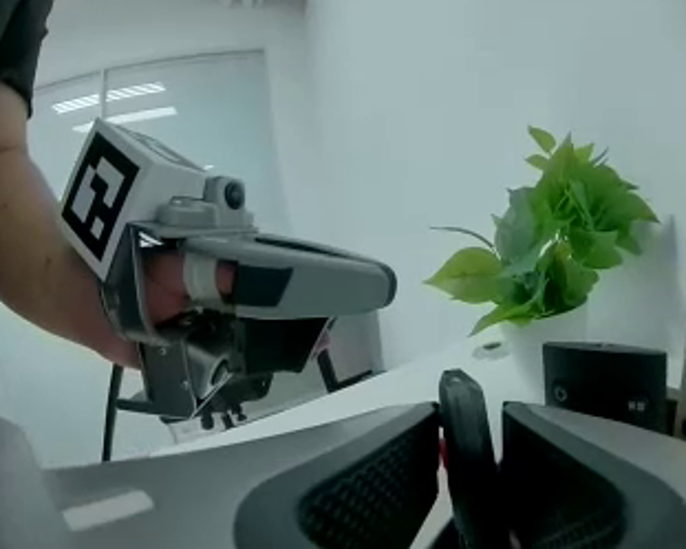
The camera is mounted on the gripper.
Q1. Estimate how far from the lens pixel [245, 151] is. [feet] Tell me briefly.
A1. I'd say 7.0 feet.

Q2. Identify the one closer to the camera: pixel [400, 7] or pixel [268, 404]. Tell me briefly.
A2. pixel [400, 7]

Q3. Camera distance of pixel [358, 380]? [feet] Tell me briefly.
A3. Roughly 7.0 feet from the viewpoint.

